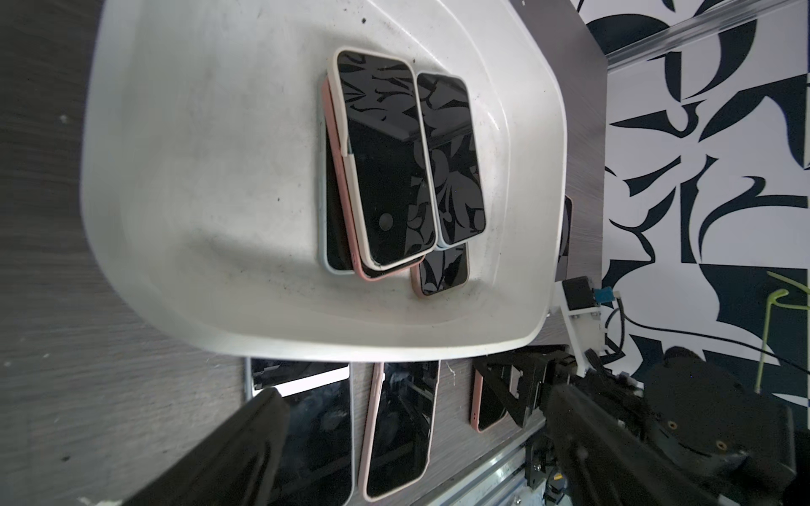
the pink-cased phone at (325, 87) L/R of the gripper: Left
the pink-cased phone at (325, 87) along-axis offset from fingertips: 176 mm
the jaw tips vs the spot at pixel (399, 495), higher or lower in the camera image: Higher
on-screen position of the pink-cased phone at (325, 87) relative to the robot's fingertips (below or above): Above
